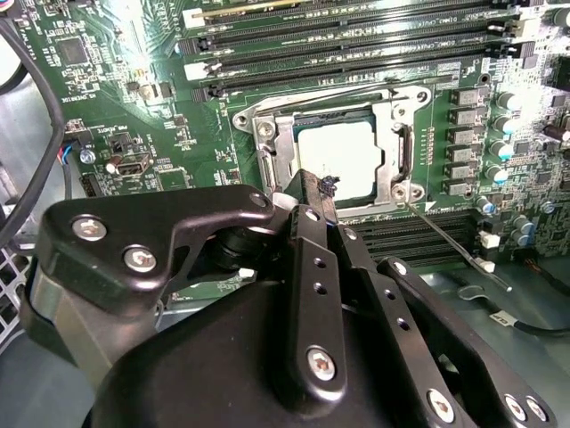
Relative to the camera, the surface at (x=261, y=64) sits at a depth of 17.0 cm.
The camera is separated from the surface at (x=505, y=266) by 23.7 cm.
Comparing how far the surface at (x=507, y=66) and the surface at (x=549, y=179) are from the camera, the farther is the surface at (x=549, y=179).
